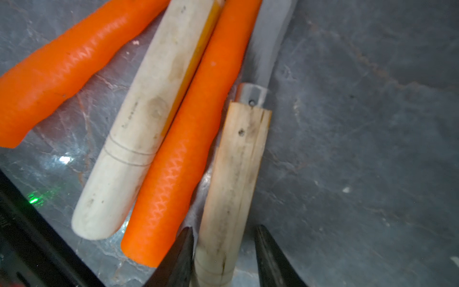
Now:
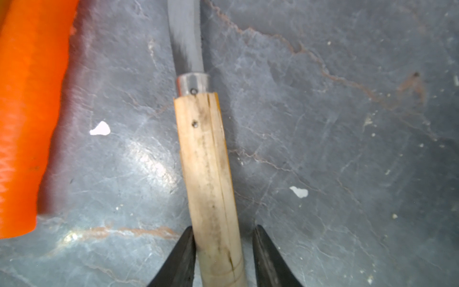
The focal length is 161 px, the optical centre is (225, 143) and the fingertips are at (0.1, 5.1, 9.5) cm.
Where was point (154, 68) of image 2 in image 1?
[297, 126]
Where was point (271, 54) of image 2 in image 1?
[441, 108]
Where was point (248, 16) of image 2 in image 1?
[413, 70]
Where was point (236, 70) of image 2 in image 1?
[391, 127]
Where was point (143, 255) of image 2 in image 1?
out of view
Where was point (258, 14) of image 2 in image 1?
[426, 66]
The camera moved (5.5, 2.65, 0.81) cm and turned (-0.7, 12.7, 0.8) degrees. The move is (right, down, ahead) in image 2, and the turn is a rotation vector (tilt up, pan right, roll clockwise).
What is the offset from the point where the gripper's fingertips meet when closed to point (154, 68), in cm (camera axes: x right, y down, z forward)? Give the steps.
In image 1: (297, 126)
Lens distortion: small
With the camera's turn undone = (297, 126) rotated by (0.7, -12.7, -0.8) degrees = (257, 125)
Parallax in x = 257 − 154 = 103 px
Pixels from centre = 257 − 225 = 32 px
Depth = (focal length × move right − pixels from centre × move ahead) / parallax = (161 × 5.5 − 32 × 0.81) / 103 = (885.5 − 25.92) / 103 = 859.58 / 103 = 8.3 cm
Right of the camera ≈ -3.7 cm
Down from the camera ≈ -3.6 cm
Offset = (right, down, depth) − fingertips = (-3.7, -3.6, 8.3) − (0.1, 5.1, 9.5) = (-3.8, -8.7, -1.2) cm
If I closed now, would that point be between the fingertips? no
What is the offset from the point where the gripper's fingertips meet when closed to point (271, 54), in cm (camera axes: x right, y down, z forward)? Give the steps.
In image 1: (441, 108)
Lens distortion: small
With the camera's turn undone = (441, 108) rotated by (0.7, -12.7, -0.8) degrees = (363, 111)
Parallax in x = 363 − 271 = 92 px
Pixels from centre = 363 − 225 = 138 px
Depth = (focal length × move right − pixels from centre × move ahead) / parallax = (161 × 5.5 − 138 × 0.81) / 92 = (885.5 − 111.78) / 92 = 773.72 / 92 = 8.4 cm
Right of the camera ≈ 2.4 cm
Down from the camera ≈ -4.3 cm
Offset = (right, down, depth) − fingertips = (2.4, -4.3, 8.4) − (0.1, 5.1, 9.5) = (2.3, -9.4, -1.1) cm
If I closed now, would that point be between the fingertips? no
